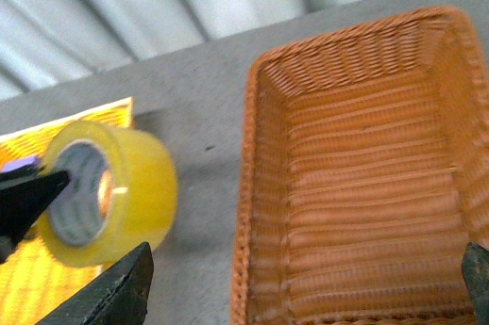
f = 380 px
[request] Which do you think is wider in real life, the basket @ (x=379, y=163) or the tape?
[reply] The basket
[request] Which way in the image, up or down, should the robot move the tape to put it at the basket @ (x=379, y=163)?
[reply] Up
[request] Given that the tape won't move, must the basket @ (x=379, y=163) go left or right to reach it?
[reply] Left
